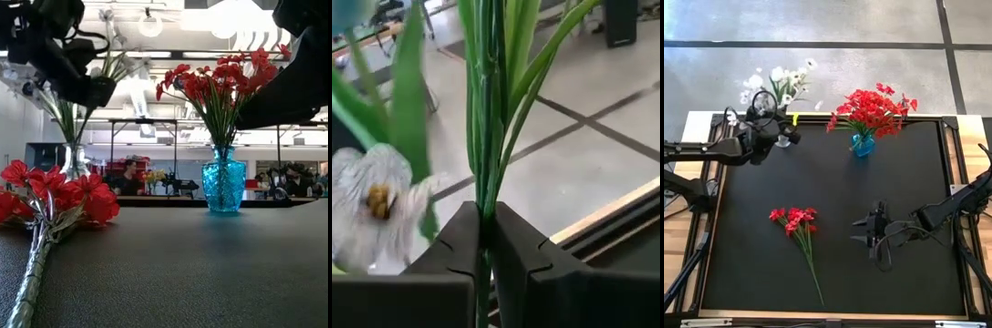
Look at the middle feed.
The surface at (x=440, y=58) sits 452.7 cm from the camera.
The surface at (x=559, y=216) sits 155.4 cm from the camera.
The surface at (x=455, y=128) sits 260.0 cm from the camera.
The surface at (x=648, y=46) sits 293.8 cm from the camera.
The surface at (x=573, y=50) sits 336.6 cm from the camera.
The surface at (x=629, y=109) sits 217.3 cm from the camera.
